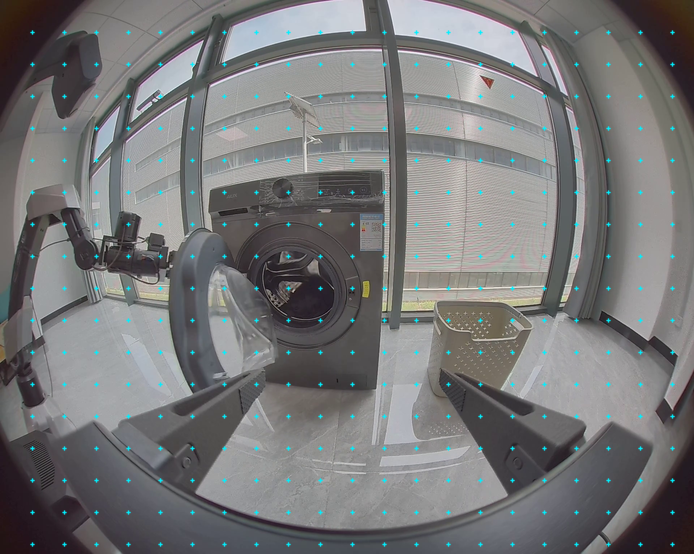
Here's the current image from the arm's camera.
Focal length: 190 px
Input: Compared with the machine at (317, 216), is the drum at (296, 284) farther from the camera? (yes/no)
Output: yes
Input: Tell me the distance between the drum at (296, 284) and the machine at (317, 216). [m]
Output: approx. 0.252 meters
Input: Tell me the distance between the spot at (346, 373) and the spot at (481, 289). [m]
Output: approx. 1.209 meters
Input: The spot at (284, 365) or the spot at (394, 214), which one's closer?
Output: the spot at (284, 365)
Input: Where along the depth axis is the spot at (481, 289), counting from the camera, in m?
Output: approx. 1.251 meters
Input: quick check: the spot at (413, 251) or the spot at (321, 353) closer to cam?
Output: the spot at (321, 353)
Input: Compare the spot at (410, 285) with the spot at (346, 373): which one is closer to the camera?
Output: the spot at (346, 373)
